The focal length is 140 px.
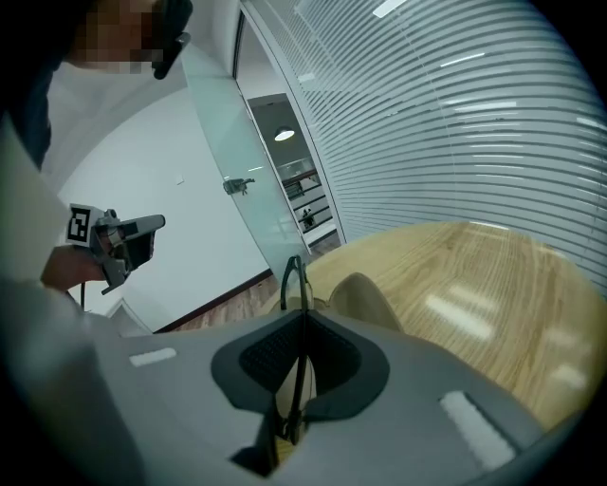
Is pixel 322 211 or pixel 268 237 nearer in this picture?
pixel 268 237

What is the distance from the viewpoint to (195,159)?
44.23 inches

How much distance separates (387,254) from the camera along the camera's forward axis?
252 millimetres

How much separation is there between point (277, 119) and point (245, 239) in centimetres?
313.9

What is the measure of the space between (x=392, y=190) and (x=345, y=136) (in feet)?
0.88

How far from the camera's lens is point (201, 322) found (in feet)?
4.40

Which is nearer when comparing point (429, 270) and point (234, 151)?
point (429, 270)

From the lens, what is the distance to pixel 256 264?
5.386 ft

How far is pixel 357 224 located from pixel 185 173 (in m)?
1.63

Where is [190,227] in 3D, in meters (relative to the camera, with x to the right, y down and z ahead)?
(-1.199, -0.138, 1.264)

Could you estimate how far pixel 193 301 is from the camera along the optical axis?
1.44 m

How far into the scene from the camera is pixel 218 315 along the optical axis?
1.37m

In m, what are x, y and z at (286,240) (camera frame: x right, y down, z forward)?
(-0.159, 0.001, 1.268)

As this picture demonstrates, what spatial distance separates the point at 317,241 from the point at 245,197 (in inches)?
52.68

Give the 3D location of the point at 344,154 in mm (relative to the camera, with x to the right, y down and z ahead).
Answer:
(162, -348, 517)

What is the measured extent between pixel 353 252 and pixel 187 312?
216.4cm

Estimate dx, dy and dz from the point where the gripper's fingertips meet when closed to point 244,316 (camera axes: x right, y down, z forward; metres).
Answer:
(-0.583, 0.690, 1.136)

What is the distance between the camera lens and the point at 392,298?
0.17 m

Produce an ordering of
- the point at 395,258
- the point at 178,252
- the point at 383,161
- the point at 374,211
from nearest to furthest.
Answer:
the point at 395,258, the point at 383,161, the point at 374,211, the point at 178,252

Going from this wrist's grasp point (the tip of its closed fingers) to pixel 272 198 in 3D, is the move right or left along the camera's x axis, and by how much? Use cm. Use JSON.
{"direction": "left", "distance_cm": 27.2}

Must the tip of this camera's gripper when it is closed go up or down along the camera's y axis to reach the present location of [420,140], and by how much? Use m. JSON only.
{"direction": "up", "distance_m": 0.315}

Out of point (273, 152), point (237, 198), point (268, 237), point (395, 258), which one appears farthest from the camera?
point (273, 152)

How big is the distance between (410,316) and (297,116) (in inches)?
33.61

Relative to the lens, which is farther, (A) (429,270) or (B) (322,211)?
(B) (322,211)

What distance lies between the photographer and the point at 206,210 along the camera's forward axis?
129.2 cm

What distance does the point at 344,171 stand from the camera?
0.57 meters

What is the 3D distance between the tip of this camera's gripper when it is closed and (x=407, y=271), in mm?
193
